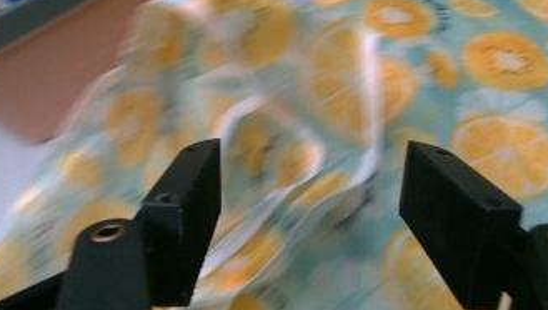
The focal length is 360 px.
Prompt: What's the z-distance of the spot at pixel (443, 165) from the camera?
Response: 8.6 cm

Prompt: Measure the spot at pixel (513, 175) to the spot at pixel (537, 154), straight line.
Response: 1.5 cm

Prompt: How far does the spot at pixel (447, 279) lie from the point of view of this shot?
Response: 8.2 cm

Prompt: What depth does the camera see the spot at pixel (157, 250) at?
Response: 7.1 cm

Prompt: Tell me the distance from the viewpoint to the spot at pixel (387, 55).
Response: 19.9 cm

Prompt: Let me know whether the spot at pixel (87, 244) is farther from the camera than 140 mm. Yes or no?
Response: No

